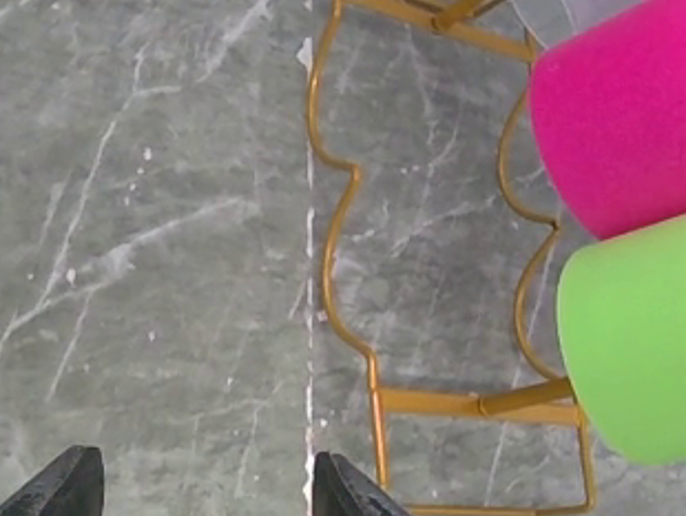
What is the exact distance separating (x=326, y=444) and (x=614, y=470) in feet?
0.736

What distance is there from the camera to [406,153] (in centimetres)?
55.9

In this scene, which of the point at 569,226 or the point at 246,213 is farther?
the point at 569,226

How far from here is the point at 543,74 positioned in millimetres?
335

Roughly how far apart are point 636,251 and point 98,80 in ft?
0.915

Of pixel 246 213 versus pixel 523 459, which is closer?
pixel 246 213

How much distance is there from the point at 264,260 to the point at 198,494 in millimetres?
134

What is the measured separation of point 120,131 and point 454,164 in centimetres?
23.0

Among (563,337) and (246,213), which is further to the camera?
(246,213)

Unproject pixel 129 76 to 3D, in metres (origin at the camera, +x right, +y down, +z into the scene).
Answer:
(-0.113, -0.095, 0.458)

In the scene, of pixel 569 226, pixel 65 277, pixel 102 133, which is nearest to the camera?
pixel 65 277

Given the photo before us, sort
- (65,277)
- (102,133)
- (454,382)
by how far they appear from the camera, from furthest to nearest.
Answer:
(454,382) > (102,133) > (65,277)

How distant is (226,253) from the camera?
1.499 ft

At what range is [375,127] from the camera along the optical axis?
0.551m

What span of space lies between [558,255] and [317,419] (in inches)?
9.36

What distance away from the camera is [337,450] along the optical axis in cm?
45.6

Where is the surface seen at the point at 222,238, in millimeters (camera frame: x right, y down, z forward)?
(-64, -10, 459)

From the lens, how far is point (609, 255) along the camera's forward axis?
308 mm

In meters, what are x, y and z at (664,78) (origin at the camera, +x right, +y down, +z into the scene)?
(0.101, -0.056, 0.301)

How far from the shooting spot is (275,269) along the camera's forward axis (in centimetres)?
47.2

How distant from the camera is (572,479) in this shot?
1.815ft

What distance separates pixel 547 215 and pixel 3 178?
371 millimetres

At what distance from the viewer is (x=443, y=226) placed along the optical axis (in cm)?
55.8
